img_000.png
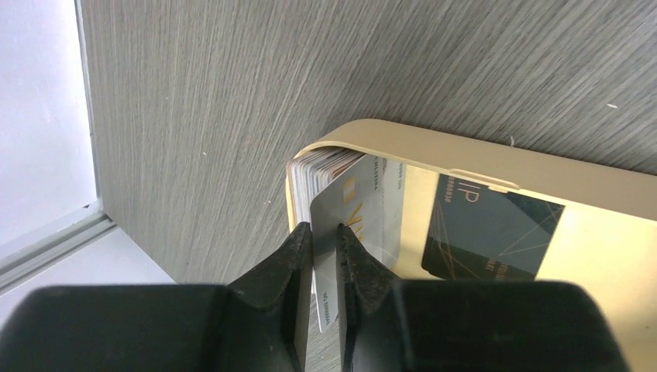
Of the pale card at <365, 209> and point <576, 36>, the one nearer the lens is point <576, 36>.
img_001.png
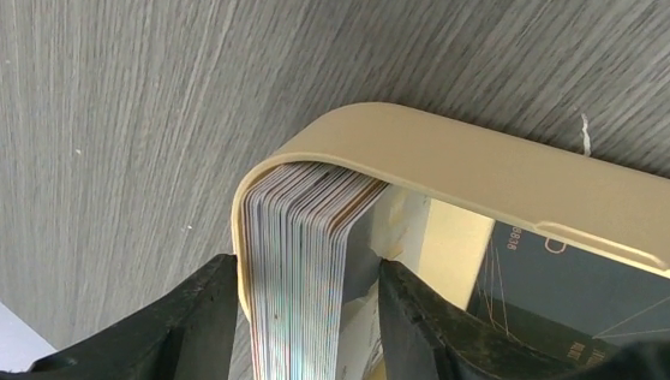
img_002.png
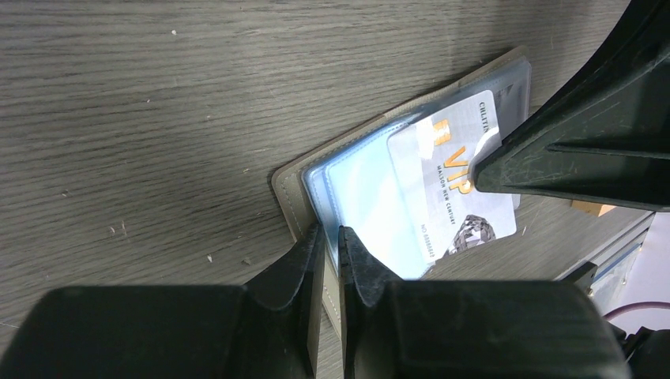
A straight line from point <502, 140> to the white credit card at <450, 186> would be 3.5 cm long.
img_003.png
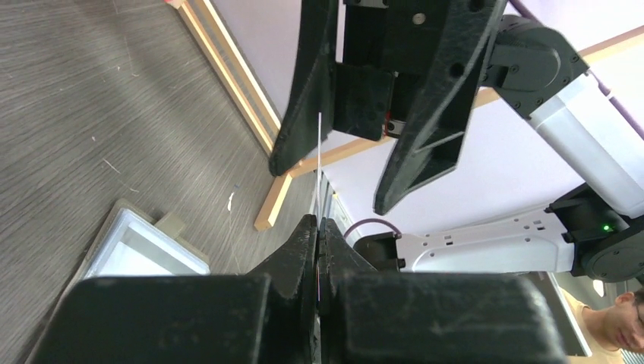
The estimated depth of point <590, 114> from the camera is 27.8 cm.
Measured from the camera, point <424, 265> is 41.1 cm away.
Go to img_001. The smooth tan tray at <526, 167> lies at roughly 13.1 cm from the camera.
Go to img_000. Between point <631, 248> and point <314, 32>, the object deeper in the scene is point <314, 32>.
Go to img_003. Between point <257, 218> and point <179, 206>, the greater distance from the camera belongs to point <257, 218>.
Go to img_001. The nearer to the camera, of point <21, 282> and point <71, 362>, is point <71, 362>.
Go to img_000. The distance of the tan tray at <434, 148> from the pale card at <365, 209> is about 4.4 cm.
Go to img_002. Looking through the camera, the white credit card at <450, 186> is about 17.2 cm away.
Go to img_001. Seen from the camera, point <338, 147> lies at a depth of 13.4 cm.
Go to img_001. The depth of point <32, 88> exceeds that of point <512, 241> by 8.8 cm.
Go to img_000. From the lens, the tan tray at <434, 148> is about 15.0 cm away.
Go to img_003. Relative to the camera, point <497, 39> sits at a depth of 25.0 cm.
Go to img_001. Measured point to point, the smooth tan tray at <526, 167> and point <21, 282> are 40.6 cm apart.
